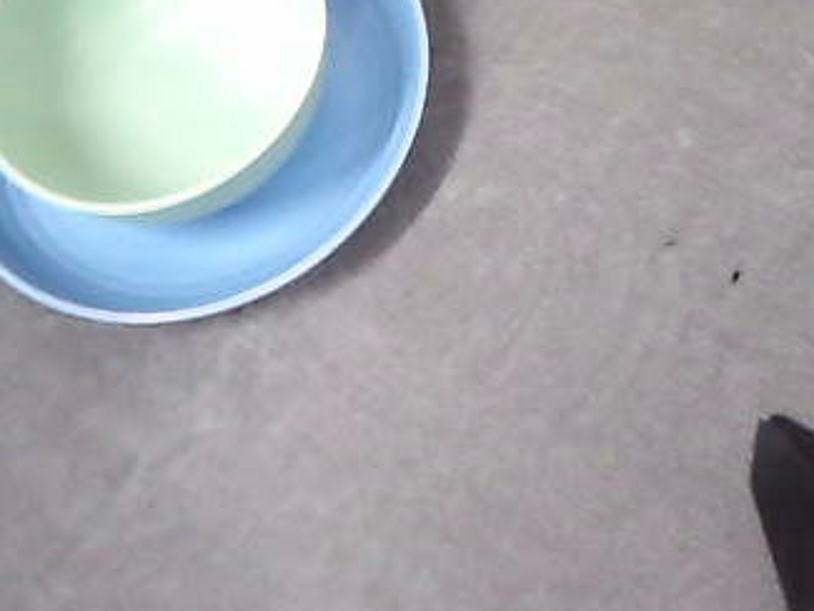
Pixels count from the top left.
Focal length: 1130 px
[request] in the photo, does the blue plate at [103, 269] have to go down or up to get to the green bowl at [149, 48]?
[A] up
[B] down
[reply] A
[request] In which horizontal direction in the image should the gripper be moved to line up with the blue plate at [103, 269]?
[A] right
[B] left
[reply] B
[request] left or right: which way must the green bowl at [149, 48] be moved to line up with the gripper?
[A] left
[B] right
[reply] B
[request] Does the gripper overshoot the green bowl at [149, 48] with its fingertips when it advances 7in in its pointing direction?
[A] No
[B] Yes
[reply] A
